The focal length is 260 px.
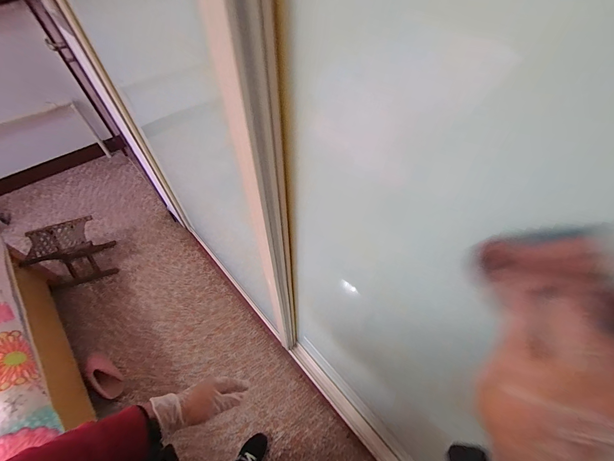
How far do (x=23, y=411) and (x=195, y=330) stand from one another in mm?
611

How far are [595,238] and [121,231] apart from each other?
1.908 m

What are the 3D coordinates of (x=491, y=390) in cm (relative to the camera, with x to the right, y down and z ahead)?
(13.9, 12.0, 19.6)

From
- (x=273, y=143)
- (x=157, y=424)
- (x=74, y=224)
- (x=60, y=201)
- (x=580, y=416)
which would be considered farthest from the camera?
(x=60, y=201)

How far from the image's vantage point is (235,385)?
47.9 cm

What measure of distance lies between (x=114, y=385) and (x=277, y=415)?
669mm

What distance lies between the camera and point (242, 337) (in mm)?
1254

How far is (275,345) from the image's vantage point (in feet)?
4.030

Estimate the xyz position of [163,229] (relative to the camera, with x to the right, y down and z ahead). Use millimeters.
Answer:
(-870, -4, 1591)

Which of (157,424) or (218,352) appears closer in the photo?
(157,424)

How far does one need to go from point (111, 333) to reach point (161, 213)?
0.729m

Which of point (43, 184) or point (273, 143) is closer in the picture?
point (273, 143)

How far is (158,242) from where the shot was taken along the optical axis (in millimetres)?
1556

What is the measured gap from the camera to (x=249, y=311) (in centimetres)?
131.5

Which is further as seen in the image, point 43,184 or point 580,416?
point 43,184

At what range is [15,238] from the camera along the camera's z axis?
1485 millimetres

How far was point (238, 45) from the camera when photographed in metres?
0.227

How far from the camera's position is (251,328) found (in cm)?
127.3

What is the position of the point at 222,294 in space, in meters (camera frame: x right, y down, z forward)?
(-0.442, 0.333, 1.368)

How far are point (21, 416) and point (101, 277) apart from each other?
0.825 metres

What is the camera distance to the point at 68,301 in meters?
1.295

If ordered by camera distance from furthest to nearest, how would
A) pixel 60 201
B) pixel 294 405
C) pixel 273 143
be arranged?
pixel 60 201 → pixel 294 405 → pixel 273 143

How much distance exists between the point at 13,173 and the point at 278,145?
212.8 centimetres
